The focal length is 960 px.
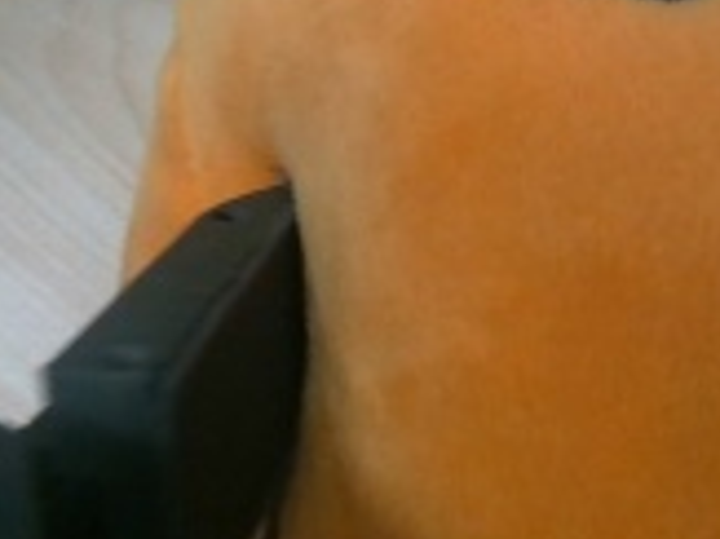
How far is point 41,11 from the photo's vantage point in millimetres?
210

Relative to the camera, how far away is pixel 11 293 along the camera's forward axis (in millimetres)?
200

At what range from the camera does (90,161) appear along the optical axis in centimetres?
20.1

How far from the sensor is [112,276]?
0.640 ft

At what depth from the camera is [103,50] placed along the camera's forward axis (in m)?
0.205

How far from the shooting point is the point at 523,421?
0.231 feet
